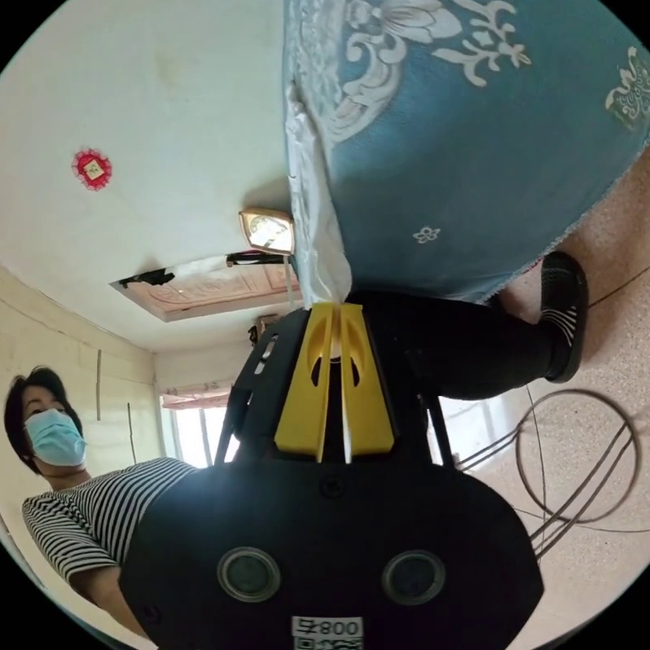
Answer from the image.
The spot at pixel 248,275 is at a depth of 2.51 m.
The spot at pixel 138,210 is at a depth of 1.17 m.
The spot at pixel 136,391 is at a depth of 3.10 m.
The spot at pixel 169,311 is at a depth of 2.80 m.
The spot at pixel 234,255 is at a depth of 2.03 m.
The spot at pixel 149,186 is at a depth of 1.05 m.
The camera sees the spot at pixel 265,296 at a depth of 3.09 m.
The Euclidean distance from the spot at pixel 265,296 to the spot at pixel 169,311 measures 1.43 m.
